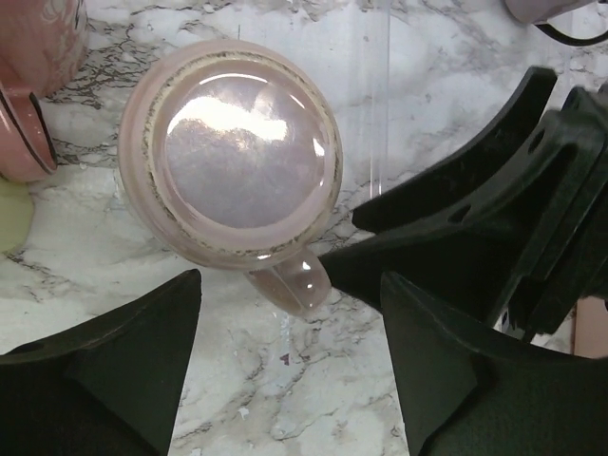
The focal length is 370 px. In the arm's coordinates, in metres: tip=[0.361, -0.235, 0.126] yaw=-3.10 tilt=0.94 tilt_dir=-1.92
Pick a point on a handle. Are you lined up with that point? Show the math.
Handle: at (296, 285)
Going straight down, the gripper lands at: (275, 274)
Gap right in the picture ≈ 0.010 m
Gap up in the picture ≈ -0.005 m
Picture right, in the arm's axes = (cos(yaw), sin(yaw)) = (cos(-3.10), sin(-3.10)) = (-0.999, -0.042)
Picture up, in the arm's axes = (-sin(yaw), cos(yaw)) = (0.042, -0.999)
Move = gap right · picture right + gap up · picture up = 0.010 · (-0.999, -0.042) + (-0.005) · (0.042, -0.999) = (-0.010, 0.005) m
Goal = tip + move = (0.361, -0.235) + (-0.010, 0.005) = (0.351, -0.230) m
Distance to move = √((-0.010)² + 0.005²) = 0.011 m
Lined up (within 0.02 m)? 0.011 < 0.02, so yes
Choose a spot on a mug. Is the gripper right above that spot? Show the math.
Mug: at (231, 146)
Going straight down, the gripper lands at: (275, 274)
Gap right in the picture ≈ -0.026 m
Gap up in the picture ≈ 0.049 m
Picture right, in the arm's axes = (cos(yaw), sin(yaw)) = (cos(-3.10), sin(-3.10)) = (-0.999, -0.042)
Picture up, in the arm's axes = (-sin(yaw), cos(yaw)) = (0.042, -0.999)
Move = gap right · picture right + gap up · picture up = -0.026 · (-0.999, -0.042) + 0.049 · (0.042, -0.999) = (0.028, -0.048) m
Goal = tip + move = (0.361, -0.235) + (0.028, -0.048) = (0.389, -0.283) m
Distance to move = √(0.028² + (-0.048)²) = 0.056 m
Lined up (within 0.02 m)? 0.056 ≥ 0.02, so no
